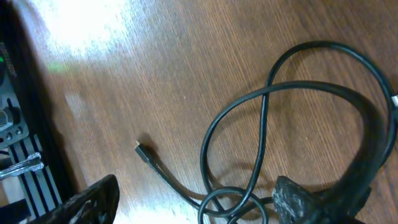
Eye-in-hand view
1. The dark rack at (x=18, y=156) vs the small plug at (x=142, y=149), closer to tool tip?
the small plug
